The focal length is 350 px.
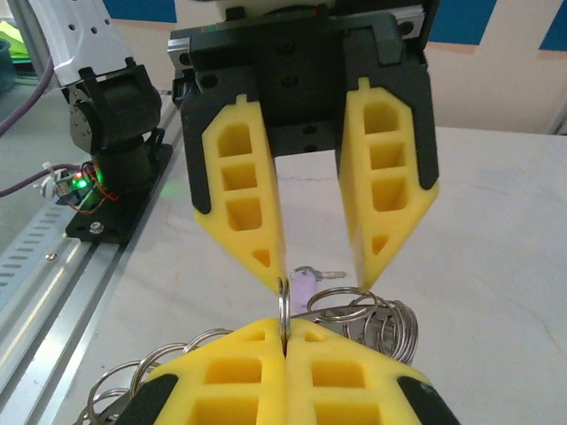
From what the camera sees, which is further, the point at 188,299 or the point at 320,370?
the point at 188,299

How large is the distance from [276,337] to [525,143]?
2.316 feet

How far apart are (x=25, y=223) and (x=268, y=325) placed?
0.417 meters

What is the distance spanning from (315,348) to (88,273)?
335 mm

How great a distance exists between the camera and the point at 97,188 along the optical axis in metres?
0.416

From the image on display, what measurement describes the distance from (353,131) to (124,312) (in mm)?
286

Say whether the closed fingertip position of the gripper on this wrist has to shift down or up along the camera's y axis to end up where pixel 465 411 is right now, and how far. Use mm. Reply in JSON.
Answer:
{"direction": "down", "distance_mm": 119}

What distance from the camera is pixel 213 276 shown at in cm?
34.8

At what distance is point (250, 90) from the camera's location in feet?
0.372

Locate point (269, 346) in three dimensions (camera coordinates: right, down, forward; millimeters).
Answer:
(-3, 29, 75)

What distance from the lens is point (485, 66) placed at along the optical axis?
63.4 centimetres

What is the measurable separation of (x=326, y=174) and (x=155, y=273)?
267 millimetres

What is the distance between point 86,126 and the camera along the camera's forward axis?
342 millimetres

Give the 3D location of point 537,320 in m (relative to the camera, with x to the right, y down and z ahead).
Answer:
(0.247, 0.104, 0.333)

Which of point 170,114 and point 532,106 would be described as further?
point 532,106

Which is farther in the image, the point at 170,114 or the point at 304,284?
the point at 170,114

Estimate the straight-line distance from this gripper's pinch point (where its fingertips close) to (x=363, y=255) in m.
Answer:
0.034

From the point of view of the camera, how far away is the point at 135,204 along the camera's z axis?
0.409 meters

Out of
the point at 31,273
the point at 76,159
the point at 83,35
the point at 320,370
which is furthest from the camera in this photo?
the point at 76,159

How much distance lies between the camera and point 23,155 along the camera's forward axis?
48.9cm

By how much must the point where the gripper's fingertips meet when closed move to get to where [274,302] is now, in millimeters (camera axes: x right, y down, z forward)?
(-9, 51, 236)

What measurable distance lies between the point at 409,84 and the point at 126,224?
0.351 metres

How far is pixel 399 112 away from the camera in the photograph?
10.7 centimetres

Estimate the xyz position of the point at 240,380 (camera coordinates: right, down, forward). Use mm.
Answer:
(-9, 35, 73)

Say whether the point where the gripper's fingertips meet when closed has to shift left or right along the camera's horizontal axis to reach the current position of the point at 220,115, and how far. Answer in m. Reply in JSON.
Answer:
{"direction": "left", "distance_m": 0.021}

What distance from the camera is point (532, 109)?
68.5 centimetres

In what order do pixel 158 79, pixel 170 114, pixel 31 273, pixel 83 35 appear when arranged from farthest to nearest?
pixel 158 79 → pixel 170 114 → pixel 31 273 → pixel 83 35
